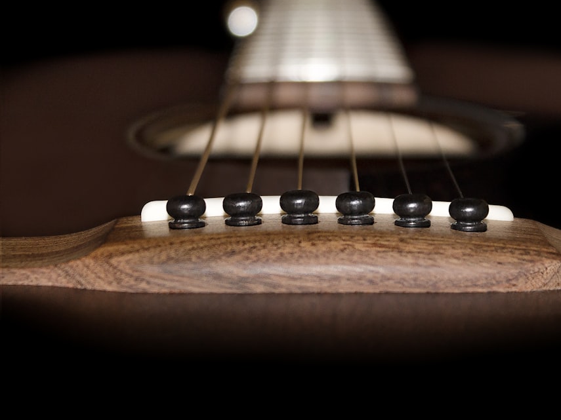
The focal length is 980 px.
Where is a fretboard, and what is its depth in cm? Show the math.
Location: (319, 31)
Edges: (257, 27), (396, 38)
Size in pixels = sqrt((396 - 257)^2 + (38 - 27)^2) = 139 px
True size ≈ 4.7 cm
Distance = focal length * true size / size in pixels = 980 * 4.7 / 139 = 33.1 cm
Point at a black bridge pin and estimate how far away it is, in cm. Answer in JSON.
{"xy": [469, 214], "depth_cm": 19.6}
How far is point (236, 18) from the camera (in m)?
0.36
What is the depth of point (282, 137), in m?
0.29
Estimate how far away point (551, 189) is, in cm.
23.9
